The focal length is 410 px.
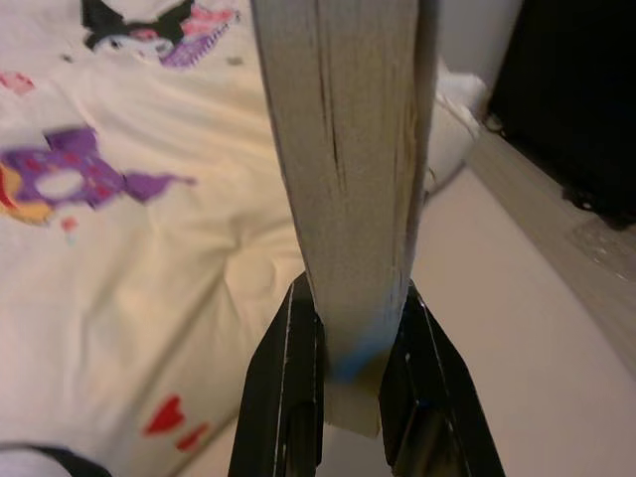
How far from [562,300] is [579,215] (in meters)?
0.708

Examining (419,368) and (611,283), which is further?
(611,283)

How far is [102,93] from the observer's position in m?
0.342

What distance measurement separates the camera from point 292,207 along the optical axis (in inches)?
2.39

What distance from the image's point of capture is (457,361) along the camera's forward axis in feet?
0.232

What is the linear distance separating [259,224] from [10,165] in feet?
0.552

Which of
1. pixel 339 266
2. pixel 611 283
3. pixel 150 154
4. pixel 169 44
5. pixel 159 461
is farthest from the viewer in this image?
pixel 611 283

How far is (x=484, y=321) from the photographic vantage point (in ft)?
1.097

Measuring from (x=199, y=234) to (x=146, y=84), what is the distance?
6.76 inches

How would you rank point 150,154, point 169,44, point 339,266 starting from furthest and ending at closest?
1. point 169,44
2. point 150,154
3. point 339,266

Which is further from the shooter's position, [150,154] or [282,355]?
[150,154]

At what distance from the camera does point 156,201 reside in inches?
10.86

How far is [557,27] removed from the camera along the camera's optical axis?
32.72 inches

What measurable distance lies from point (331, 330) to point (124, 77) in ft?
1.202

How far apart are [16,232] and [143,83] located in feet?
0.561

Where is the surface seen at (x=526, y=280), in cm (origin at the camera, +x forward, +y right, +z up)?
(36.5, 18.2, -3.6)

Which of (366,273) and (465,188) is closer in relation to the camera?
(366,273)

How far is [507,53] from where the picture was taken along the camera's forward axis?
96.0 centimetres

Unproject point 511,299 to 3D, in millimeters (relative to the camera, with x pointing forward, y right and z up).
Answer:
(351, 162, -51)

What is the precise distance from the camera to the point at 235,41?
572 mm

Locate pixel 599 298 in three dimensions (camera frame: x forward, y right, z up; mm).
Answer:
(823, 560, -117)

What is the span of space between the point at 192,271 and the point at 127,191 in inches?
3.33

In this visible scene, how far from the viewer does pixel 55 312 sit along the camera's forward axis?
0.207 m
